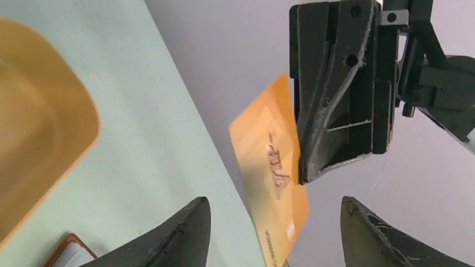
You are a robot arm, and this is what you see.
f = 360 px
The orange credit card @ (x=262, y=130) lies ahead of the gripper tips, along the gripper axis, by 2.4 centimetres.
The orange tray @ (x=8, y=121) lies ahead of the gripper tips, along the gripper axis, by 10.9 centimetres.
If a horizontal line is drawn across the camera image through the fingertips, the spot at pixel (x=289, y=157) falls above it.
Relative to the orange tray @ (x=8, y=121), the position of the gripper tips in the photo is lower.
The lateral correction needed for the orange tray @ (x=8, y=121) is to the left.
